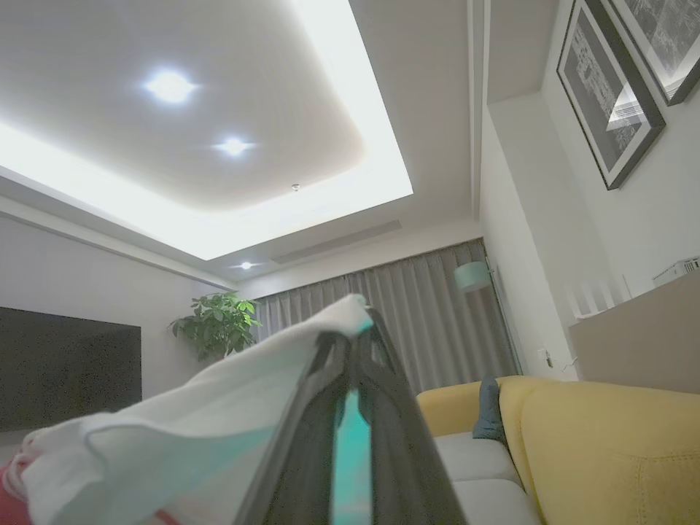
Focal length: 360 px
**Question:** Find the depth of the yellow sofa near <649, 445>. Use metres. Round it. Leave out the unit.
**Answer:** 0.4

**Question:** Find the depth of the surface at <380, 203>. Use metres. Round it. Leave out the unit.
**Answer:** 3.4

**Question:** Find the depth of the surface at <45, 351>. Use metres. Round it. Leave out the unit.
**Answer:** 2.2

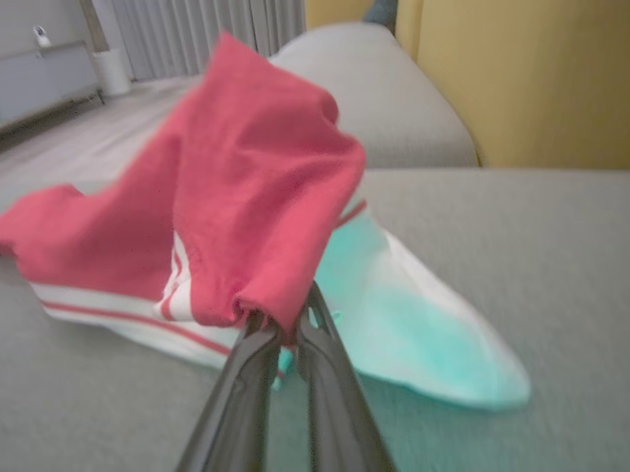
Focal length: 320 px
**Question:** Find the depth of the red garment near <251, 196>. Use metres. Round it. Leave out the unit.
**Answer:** 0.1

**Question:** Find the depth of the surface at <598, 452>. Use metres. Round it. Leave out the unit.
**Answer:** 0.1

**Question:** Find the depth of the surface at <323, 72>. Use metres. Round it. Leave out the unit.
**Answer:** 0.8

